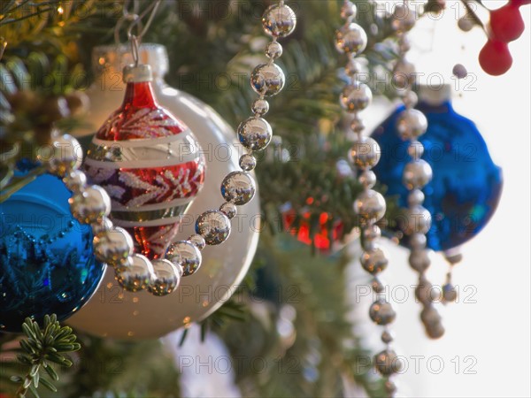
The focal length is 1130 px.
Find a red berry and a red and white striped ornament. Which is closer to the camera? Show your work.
Red berry: at (506, 23), depth ~ 37.9 cm
Red and white striped ornament: at (145, 165), depth ~ 34.3 cm
Compare the depths: 34.3 < 37.9
Closer to the camera: red and white striped ornament
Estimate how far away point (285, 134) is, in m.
0.480
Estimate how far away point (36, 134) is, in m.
0.423
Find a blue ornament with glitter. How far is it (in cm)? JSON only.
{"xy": [451, 171], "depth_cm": 43.4}
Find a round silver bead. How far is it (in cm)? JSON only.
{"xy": [65, 156], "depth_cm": 31.3}
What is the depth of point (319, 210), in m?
0.448
